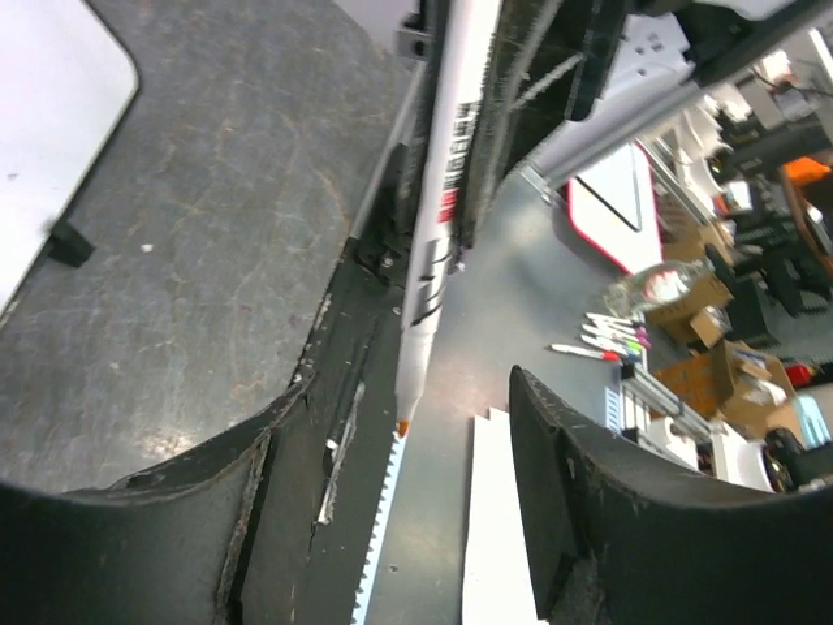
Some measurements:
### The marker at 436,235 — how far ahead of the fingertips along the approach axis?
2.0 cm.

